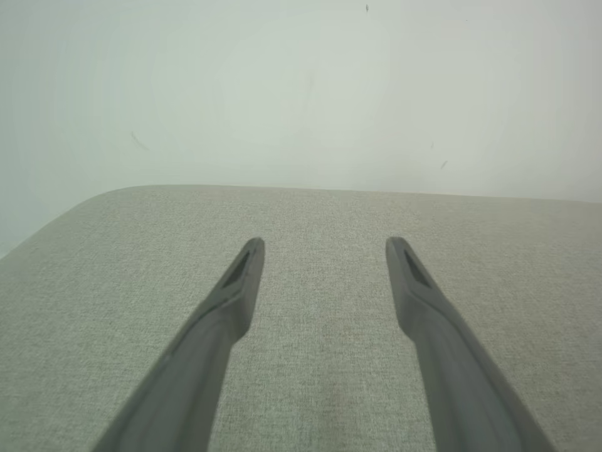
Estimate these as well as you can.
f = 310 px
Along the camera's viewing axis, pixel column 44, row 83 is 22 in out.
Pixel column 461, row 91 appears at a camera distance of 21 in.
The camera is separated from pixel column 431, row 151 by 23 in.
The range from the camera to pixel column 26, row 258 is 12 in.
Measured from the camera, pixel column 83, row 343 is 9 in away.
